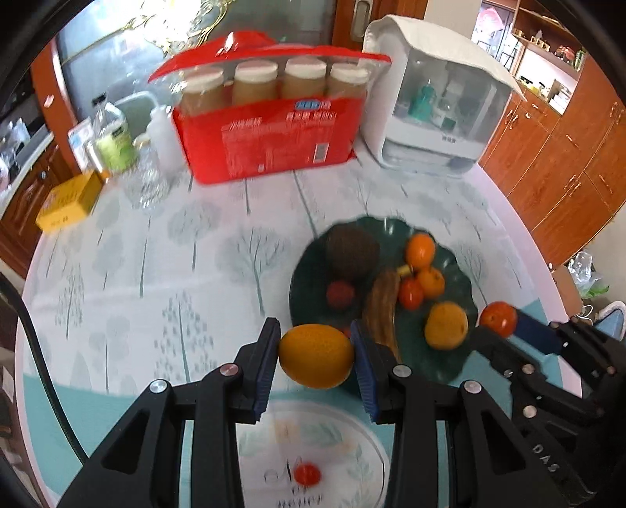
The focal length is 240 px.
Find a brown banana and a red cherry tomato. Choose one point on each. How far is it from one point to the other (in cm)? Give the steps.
Brown banana: at (379, 313), depth: about 23.5 cm
Red cherry tomato: at (411, 293), depth: about 25.8 cm
Gap in the image plane: about 4.9 cm
Depth gap = 25.8 - 23.5 = 2.3 cm
Straight-line distance = sqrt(gap in the image plane^2 + depth gap^2) = sqrt(4.9^2 + 2.3^2) = 5.4 cm
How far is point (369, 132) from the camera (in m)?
0.404
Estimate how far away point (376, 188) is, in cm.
38.8
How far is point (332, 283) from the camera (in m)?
0.262
